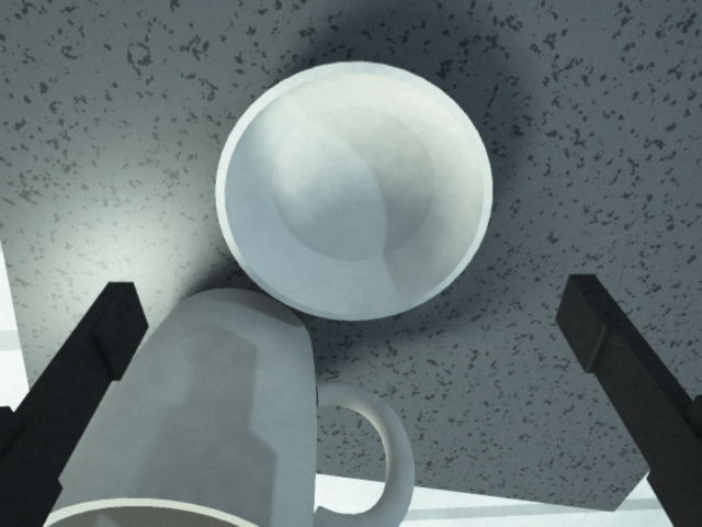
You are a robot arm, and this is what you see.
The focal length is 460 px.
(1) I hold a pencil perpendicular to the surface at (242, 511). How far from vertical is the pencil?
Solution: 90 deg
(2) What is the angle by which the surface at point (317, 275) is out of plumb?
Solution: 51 deg
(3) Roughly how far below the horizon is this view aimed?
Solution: 60 deg
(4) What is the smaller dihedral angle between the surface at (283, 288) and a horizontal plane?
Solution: 81 deg
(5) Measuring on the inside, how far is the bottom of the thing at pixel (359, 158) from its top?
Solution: 0.7 inches
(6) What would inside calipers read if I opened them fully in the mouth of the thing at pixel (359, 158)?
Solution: 3.3 inches
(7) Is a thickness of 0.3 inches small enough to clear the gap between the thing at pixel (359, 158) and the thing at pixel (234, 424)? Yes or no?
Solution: yes
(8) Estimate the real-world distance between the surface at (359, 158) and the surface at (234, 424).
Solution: 3.7 inches
